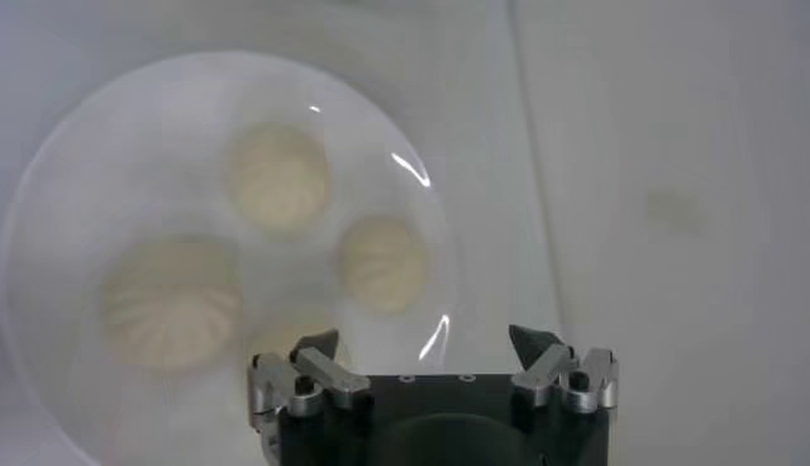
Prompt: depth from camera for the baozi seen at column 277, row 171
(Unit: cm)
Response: 32.7 centimeters

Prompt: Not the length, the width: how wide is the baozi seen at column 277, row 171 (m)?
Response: 0.077 meters

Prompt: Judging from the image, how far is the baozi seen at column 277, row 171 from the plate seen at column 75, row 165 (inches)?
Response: 5.0 inches

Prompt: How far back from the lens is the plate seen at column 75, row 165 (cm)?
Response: 23.9 centimeters

